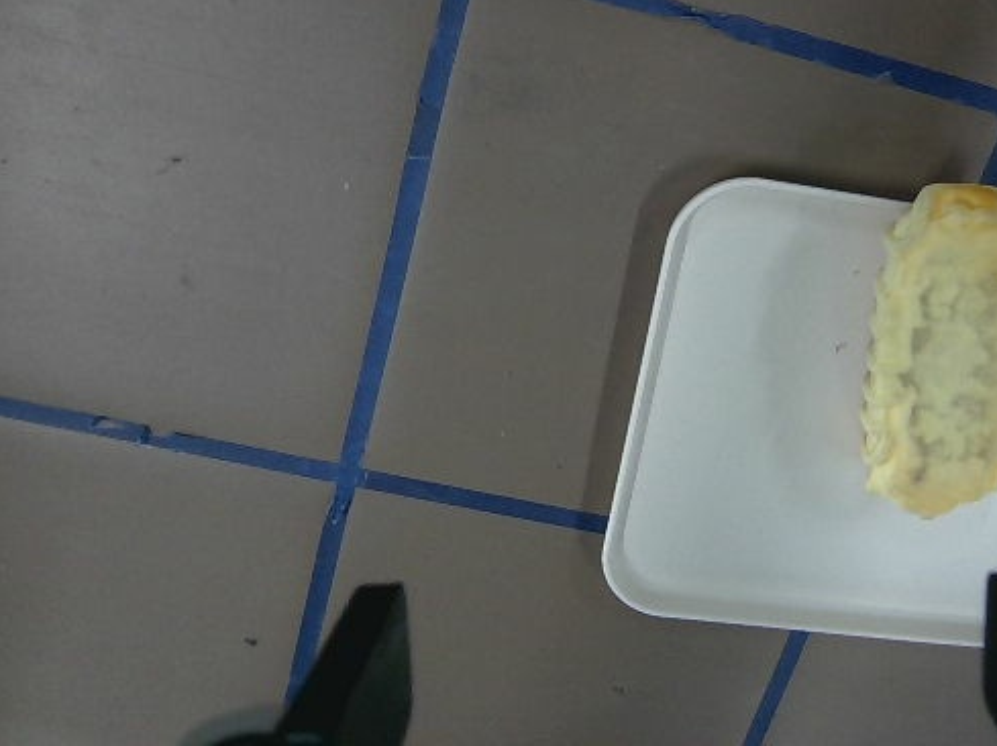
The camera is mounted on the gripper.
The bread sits three hundred sixty-five millimetres from the camera.
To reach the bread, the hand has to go right.
